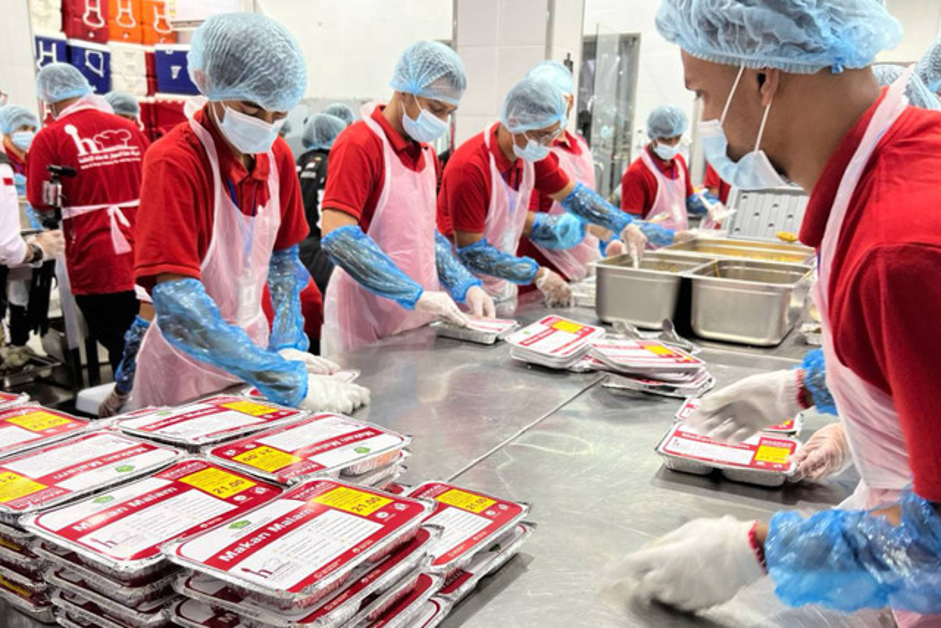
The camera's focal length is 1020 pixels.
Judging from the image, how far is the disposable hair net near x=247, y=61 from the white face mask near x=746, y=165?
3.2 ft
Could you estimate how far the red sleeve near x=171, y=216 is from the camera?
6.0 ft
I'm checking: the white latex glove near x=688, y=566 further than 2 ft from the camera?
Yes
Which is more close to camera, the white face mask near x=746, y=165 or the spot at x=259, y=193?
The white face mask near x=746, y=165
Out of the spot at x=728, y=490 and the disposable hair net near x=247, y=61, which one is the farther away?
The disposable hair net near x=247, y=61
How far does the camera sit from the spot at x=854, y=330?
3.8 ft
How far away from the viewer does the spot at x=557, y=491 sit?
5.2 ft
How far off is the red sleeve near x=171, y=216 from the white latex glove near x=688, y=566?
3.6 ft
